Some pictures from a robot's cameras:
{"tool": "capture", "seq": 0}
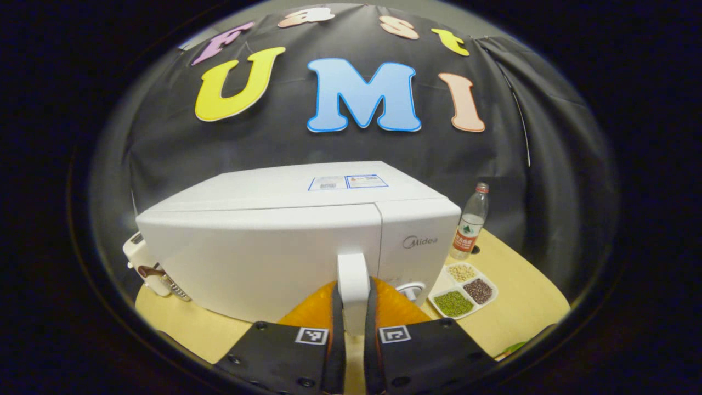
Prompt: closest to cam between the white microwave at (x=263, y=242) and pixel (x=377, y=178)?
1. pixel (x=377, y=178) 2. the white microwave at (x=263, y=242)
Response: 2

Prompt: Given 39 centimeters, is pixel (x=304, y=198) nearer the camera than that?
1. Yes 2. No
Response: 1

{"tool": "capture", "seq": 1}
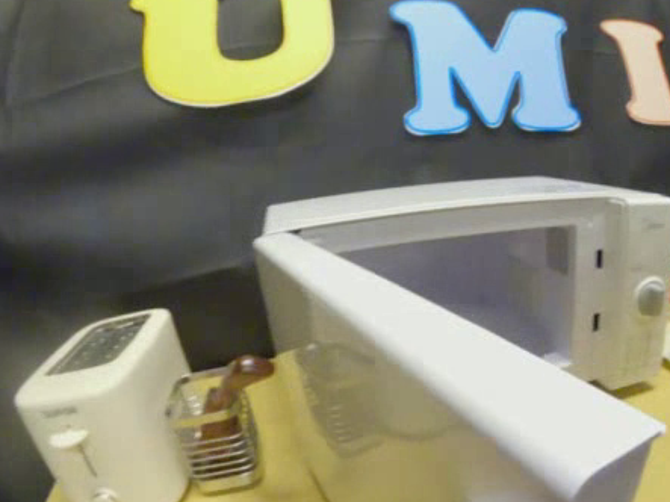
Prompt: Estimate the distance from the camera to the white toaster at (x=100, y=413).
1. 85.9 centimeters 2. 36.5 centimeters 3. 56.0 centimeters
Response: 2

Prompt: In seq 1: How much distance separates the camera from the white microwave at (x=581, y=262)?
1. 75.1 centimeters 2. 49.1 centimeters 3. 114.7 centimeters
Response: 2

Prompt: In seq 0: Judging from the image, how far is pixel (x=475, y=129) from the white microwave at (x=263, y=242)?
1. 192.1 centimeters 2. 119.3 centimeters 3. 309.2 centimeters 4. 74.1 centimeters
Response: 4

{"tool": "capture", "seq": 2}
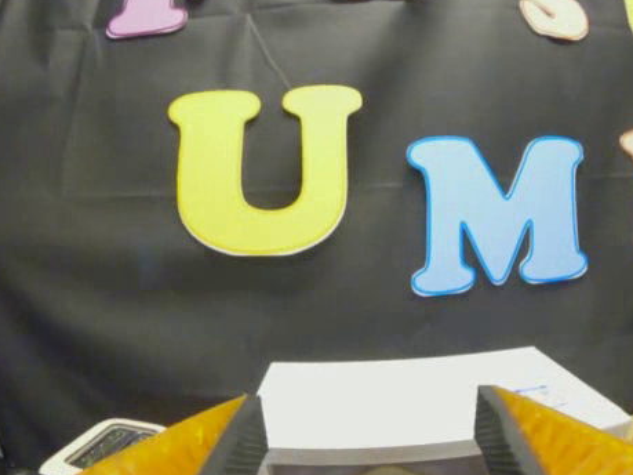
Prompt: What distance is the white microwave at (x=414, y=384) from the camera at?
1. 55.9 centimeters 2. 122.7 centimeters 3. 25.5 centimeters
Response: 1

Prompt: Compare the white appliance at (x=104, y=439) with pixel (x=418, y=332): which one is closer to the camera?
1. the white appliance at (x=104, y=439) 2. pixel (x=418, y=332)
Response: 1

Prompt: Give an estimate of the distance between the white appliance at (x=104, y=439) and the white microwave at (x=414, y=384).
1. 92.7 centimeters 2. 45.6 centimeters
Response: 2

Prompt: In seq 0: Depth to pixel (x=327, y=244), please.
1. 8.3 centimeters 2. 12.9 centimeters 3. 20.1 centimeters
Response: 2

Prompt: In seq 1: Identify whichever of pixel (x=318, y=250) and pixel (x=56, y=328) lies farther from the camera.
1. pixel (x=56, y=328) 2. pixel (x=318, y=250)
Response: 1

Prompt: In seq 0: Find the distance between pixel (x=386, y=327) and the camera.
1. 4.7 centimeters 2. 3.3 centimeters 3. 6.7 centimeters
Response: 3

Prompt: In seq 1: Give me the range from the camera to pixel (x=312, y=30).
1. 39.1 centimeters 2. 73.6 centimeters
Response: 2

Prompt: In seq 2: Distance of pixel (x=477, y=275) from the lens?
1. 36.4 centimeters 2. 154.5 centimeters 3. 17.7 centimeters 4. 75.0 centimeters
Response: 4

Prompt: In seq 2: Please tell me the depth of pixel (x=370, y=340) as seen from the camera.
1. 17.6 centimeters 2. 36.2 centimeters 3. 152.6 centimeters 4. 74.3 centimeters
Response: 4

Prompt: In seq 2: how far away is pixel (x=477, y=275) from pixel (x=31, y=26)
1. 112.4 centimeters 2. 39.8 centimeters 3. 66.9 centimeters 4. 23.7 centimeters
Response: 1

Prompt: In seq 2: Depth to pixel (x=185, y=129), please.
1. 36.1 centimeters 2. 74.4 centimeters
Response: 2

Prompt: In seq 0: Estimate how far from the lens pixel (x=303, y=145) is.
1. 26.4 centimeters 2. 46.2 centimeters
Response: 2

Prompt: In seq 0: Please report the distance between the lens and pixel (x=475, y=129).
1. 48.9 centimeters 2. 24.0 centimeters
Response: 1

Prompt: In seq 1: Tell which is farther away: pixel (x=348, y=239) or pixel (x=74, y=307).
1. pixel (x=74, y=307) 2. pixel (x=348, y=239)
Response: 1

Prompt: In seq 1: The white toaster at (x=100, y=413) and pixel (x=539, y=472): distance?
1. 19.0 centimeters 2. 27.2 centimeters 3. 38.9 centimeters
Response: 3

